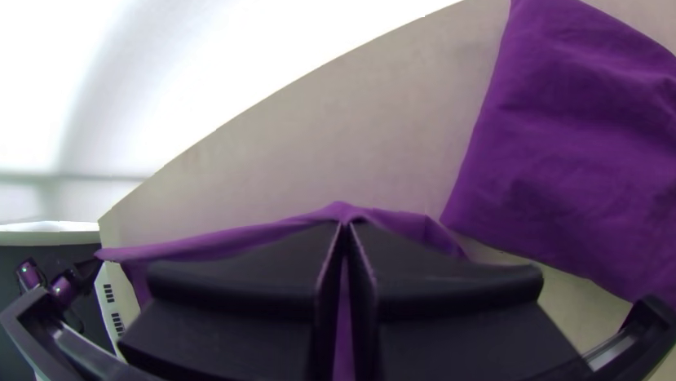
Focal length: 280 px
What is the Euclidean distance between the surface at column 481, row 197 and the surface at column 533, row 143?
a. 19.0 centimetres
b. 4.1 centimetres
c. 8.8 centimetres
b
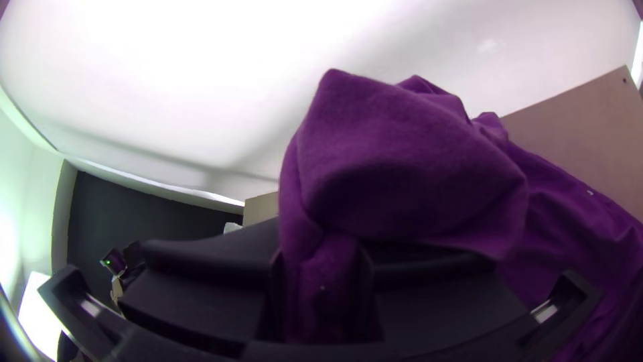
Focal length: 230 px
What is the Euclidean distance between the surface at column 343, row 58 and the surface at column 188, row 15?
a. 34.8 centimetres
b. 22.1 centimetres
b
